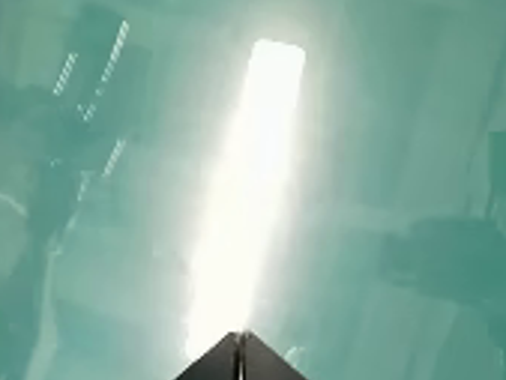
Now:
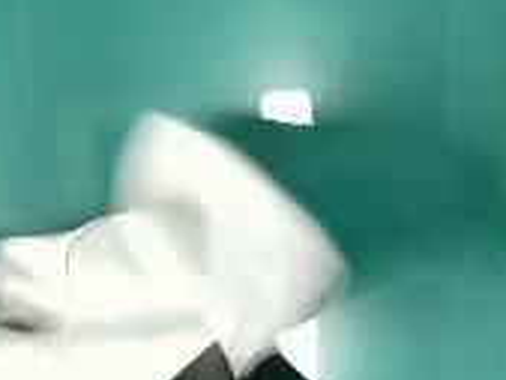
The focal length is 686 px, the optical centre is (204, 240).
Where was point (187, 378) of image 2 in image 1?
on the gripper
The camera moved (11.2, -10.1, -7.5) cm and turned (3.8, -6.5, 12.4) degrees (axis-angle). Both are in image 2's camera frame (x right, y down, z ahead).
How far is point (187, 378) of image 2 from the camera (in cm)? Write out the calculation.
In image 1: it moves with the camera, so can't triangulate
Depth by eye ≈ 13.6 cm
